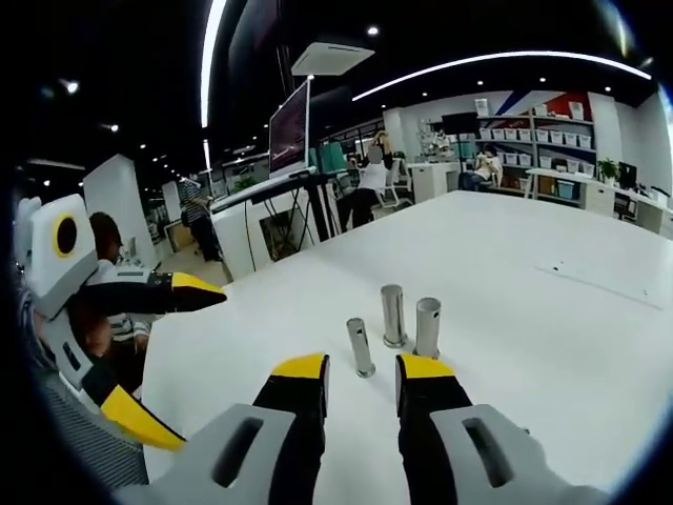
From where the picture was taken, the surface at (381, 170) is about 8 feet away.
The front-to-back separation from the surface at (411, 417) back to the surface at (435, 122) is 13 feet.
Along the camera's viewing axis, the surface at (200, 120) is 9 feet out.
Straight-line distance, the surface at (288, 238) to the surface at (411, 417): 8 feet.
